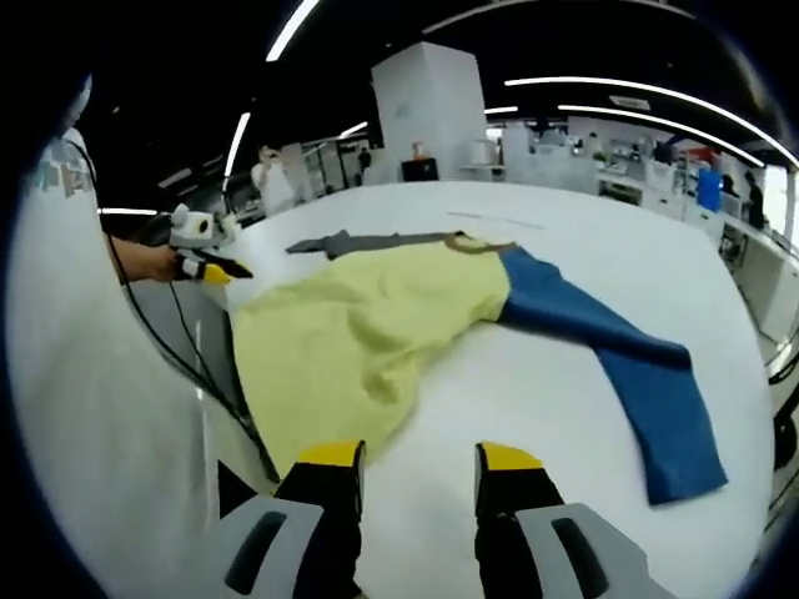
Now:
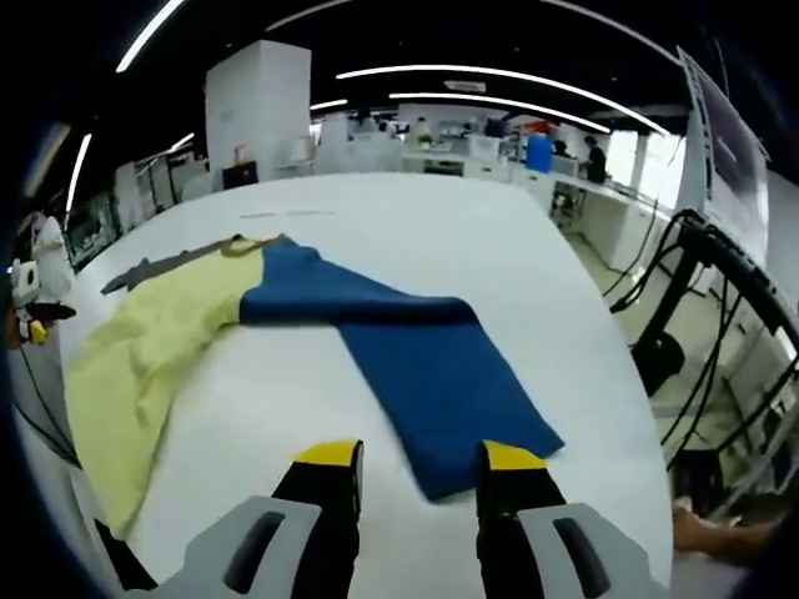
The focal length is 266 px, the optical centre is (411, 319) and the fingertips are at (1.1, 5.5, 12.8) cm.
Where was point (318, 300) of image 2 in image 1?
[577, 319]
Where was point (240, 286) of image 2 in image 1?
[491, 286]
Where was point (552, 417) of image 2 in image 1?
[723, 460]
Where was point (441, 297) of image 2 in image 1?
[670, 342]
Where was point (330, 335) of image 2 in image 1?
[588, 355]
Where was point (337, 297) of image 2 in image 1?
[592, 321]
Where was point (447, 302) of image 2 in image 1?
[676, 348]
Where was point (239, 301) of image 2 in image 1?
[503, 302]
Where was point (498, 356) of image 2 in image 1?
[702, 403]
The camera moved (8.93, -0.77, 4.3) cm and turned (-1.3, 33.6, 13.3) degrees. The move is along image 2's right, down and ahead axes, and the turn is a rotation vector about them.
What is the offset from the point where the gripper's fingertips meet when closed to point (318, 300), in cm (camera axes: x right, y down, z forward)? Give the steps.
Same point in image 1: (577, 319)
Lens distortion: too large to triangulate
Depth by eye ≈ 21.9 cm
Right of the camera ≈ -8.0 cm
Down from the camera ≈ -1.7 cm
Offset = (right, down, depth) − fingertips = (-8.0, -1.7, 21.9) − (1.1, 5.5, 12.8) = (-9.1, -7.2, 9.1) cm
Between the fingers? no
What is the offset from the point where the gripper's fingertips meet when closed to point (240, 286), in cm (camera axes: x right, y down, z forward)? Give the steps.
Same point in image 1: (491, 286)
Lens distortion: too large to triangulate
Depth by eye ≈ 24.7 cm
Right of the camera ≈ -18.9 cm
Down from the camera ≈ -3.7 cm
Offset = (right, down, depth) − fingertips = (-18.9, -3.7, 24.7) − (1.1, 5.5, 12.8) = (-20.0, -9.2, 11.9) cm
Between the fingers? no
